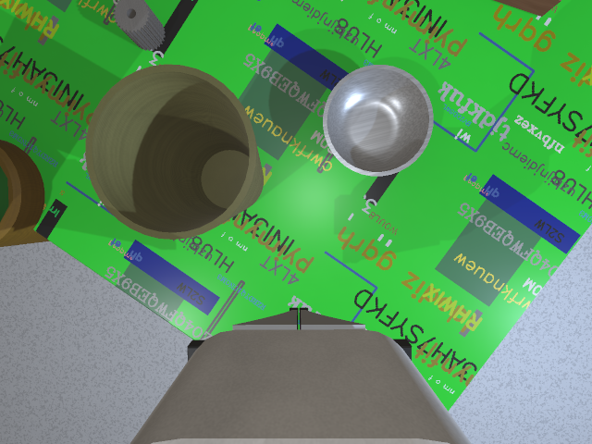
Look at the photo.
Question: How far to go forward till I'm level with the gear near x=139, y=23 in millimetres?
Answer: 39

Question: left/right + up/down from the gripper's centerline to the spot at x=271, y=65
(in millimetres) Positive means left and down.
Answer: 21, -179

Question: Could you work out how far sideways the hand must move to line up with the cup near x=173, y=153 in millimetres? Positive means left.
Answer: 80

